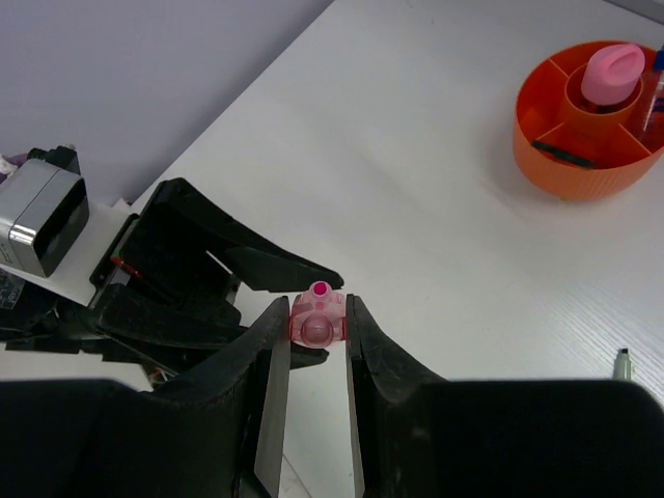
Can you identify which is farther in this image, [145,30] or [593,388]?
[145,30]

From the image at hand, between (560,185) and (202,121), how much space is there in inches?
22.89

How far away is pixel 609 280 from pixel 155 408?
0.50 meters

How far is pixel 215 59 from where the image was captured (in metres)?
0.66

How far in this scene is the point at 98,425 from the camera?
3.2 cm

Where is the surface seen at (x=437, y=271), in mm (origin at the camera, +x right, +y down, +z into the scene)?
(125, 23, 497)

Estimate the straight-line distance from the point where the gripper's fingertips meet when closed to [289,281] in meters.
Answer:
0.13

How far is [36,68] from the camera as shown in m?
0.53

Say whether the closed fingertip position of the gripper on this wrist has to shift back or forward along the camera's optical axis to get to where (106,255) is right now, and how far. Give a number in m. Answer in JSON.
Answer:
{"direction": "forward", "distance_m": 0.073}

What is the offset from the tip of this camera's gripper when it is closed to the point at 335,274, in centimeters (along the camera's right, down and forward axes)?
(0.6, -0.4, 12.2)

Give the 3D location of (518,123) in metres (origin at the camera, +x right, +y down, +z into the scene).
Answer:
(0.189, -0.131, 0.417)

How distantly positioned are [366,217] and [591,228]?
0.26 meters

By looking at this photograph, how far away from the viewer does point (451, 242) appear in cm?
50.2

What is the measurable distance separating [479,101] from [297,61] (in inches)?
12.32

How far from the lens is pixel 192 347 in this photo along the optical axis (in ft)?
0.72

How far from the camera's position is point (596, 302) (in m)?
0.43

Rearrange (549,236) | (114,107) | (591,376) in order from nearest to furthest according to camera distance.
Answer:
(591,376)
(549,236)
(114,107)

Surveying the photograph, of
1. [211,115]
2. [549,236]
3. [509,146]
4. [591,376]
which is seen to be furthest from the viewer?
[211,115]

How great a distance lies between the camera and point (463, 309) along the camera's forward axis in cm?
47.3

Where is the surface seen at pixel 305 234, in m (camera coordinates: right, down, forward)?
(-0.040, -0.024, 0.576)

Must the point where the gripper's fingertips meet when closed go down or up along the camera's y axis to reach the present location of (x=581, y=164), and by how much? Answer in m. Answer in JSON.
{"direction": "up", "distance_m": 0.104}

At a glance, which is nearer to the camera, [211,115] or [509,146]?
[509,146]

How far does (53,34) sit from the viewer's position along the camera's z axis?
0.51m

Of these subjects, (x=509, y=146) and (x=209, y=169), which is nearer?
(x=509, y=146)

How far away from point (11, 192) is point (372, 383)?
206mm

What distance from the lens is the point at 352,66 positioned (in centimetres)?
63.8

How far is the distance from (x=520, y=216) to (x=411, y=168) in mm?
152
